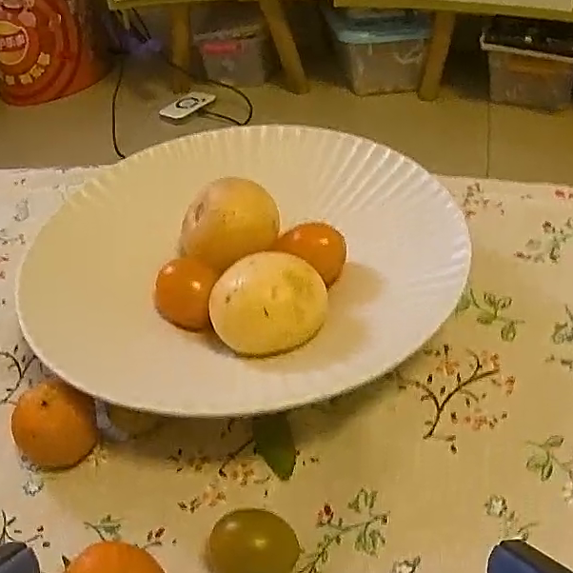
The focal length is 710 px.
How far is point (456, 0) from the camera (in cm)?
92.6
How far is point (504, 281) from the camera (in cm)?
33.1
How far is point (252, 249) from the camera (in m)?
0.326
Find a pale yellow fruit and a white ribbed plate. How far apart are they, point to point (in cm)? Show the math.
Pale yellow fruit: at (234, 216), depth ≈ 32.3 cm
White ribbed plate: at (91, 324), depth ≈ 31.0 cm
Difference across the image ≈ 8.1 cm
Depth difference = 32.3 − 31.0 = 1.3 cm
Straight-line distance = √(difference across the image² + depth difference²) = √(8.1² + 1.3²) = 8.2 cm
